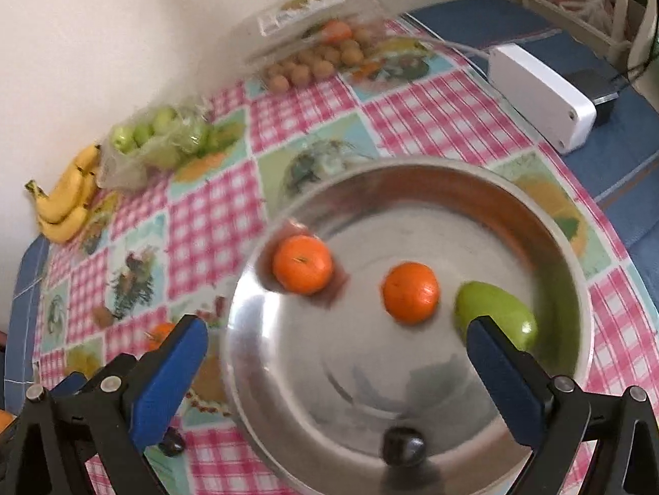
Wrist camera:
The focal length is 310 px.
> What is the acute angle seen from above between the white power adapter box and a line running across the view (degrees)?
about 70 deg
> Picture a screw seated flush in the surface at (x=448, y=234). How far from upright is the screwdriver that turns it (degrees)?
about 11 deg
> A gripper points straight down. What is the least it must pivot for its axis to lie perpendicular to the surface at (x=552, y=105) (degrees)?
about 83 deg
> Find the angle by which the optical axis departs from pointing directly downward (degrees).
about 32 deg
